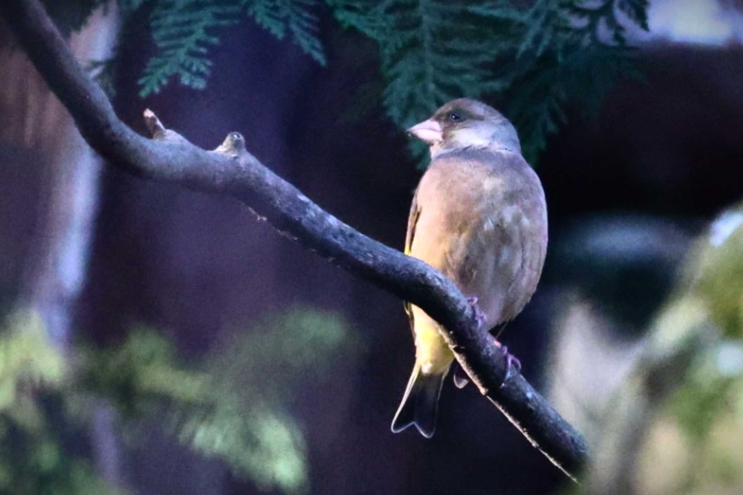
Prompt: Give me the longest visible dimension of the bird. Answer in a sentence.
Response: The object referred to as the bird is roughly 138 millimeters long.

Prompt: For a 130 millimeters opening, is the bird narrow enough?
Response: Yes.

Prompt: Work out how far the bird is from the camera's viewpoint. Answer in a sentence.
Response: The camera sees the bird at a depth of 608 millimeters.

